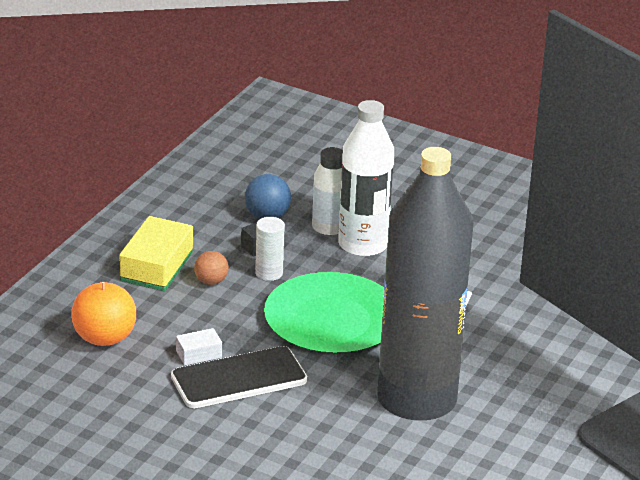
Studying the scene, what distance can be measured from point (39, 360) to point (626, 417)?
0.648 metres

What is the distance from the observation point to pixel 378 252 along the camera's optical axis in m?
2.639

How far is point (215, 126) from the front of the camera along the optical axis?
2.869 metres

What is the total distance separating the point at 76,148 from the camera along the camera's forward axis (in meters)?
4.551

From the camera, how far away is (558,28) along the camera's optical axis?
7.473 ft

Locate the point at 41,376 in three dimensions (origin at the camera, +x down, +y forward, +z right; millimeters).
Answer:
(150, 2416, -306)

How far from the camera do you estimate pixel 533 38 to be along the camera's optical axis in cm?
501.8

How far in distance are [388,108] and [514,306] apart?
2.205 meters

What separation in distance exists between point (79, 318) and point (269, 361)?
216 millimetres

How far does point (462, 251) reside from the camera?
7.447ft

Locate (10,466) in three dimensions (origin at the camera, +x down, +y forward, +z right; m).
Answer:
(0.236, 2.288, -0.322)

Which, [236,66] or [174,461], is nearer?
[174,461]

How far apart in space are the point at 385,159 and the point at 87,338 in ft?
1.349

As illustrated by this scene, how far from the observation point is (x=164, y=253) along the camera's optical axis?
2.553m

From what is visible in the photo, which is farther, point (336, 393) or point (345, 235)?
point (345, 235)

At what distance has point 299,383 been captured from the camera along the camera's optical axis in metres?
2.415
